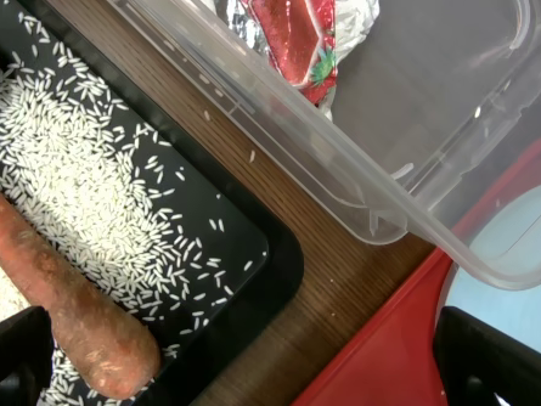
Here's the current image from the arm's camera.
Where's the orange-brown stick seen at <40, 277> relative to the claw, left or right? left
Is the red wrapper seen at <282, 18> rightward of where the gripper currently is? yes
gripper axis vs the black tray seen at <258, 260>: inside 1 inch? no
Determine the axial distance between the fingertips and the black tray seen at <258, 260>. approximately 11.3 centimetres
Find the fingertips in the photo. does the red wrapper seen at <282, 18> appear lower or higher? higher
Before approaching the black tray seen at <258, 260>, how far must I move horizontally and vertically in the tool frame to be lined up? right by 0.8 centimetres and down by 6.3 centimetres
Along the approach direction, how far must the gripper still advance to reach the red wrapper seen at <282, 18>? approximately 13.0 centimetres
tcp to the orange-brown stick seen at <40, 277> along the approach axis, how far approximately 8.1 centimetres
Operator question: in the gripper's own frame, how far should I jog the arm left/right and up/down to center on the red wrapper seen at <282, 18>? right by 1.8 centimetres and up by 6.2 centimetres
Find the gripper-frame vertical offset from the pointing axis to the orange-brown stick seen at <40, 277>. down by 5.0 centimetres
